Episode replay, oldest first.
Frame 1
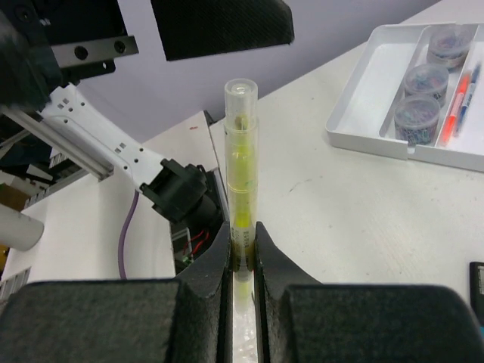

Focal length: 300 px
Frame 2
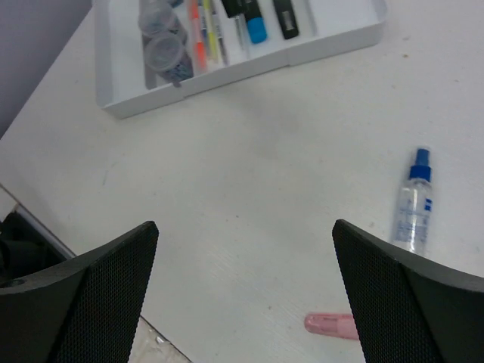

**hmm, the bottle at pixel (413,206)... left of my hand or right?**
Right, I think.

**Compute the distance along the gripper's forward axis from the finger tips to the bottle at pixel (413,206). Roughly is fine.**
0.11 meters more.

